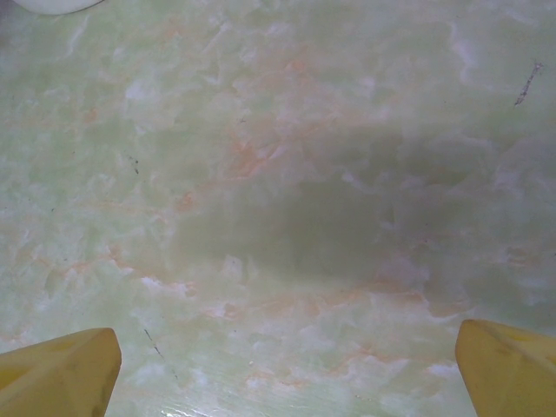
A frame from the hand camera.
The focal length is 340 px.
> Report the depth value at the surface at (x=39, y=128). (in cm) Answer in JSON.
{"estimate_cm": 28.5}
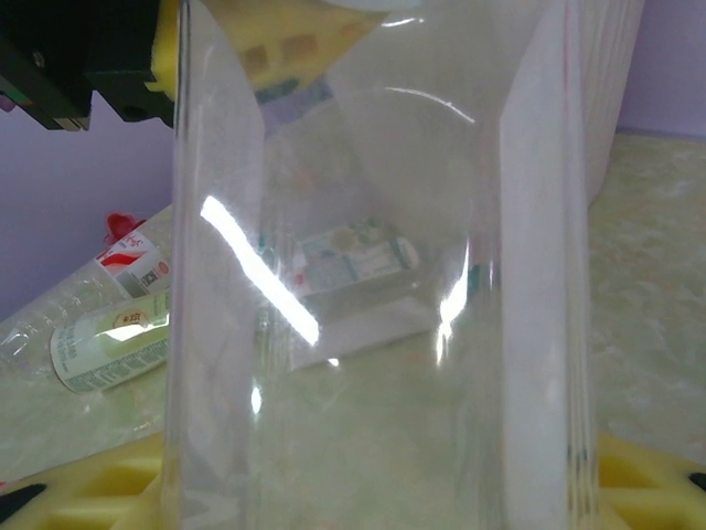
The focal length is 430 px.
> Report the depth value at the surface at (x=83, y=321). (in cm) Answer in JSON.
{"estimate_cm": 34.2}
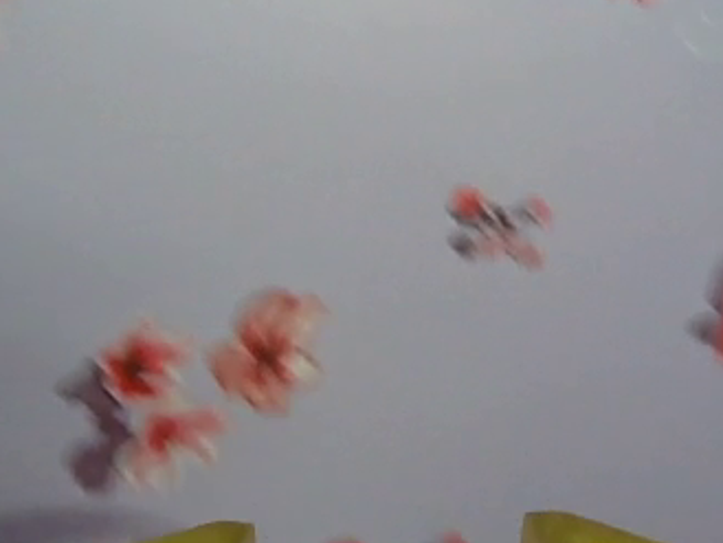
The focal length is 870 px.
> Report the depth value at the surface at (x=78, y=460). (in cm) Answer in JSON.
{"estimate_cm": 44.0}
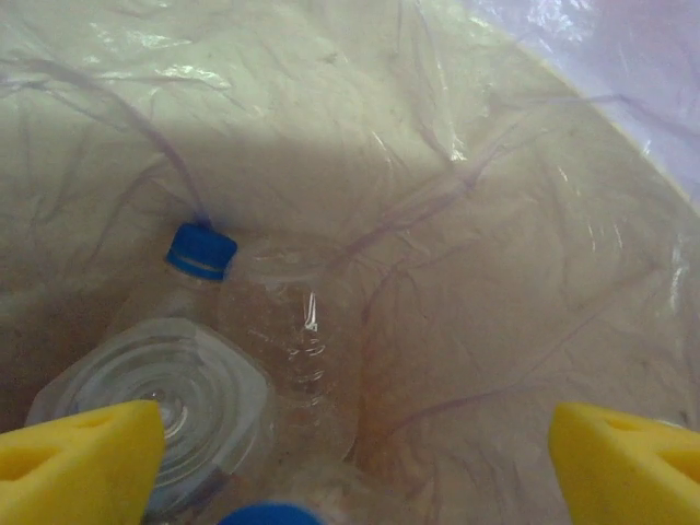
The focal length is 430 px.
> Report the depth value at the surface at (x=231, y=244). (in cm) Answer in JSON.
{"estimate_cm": 20.7}
